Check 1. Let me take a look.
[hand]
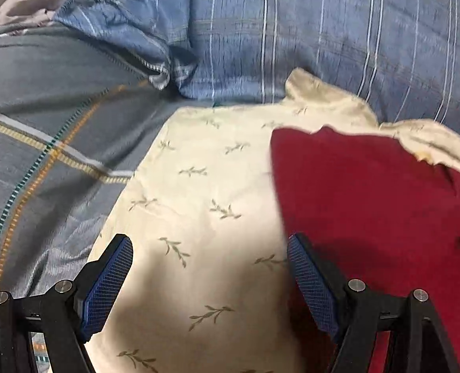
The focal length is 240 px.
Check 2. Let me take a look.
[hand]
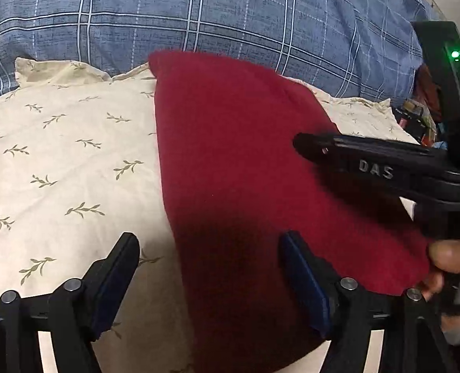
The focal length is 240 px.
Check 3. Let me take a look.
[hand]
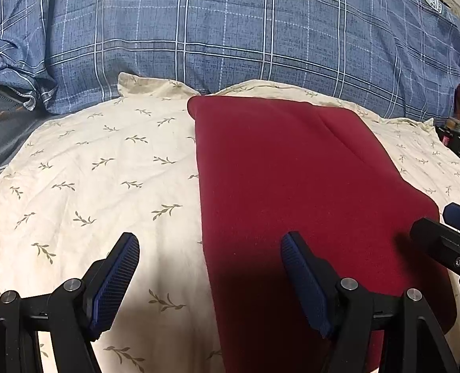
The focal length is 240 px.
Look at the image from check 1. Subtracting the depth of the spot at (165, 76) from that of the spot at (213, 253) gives -13.7 cm.
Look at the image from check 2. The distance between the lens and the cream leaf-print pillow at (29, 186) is 13.7 cm.
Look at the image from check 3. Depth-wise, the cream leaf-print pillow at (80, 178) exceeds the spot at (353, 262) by 9.3 cm.
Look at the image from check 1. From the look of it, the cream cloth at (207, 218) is 18.3 cm from the camera.
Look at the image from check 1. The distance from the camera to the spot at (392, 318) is 6.1 cm.
